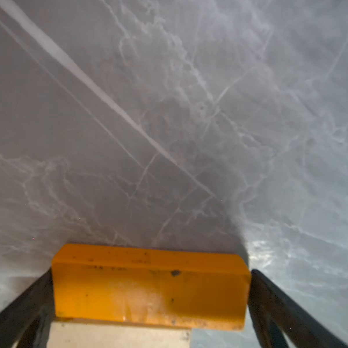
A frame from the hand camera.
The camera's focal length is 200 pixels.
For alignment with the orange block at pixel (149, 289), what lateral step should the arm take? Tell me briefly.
Estimate: 2 mm left.
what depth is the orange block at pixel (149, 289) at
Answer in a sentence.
The orange block at pixel (149, 289) sits about 85 mm away.
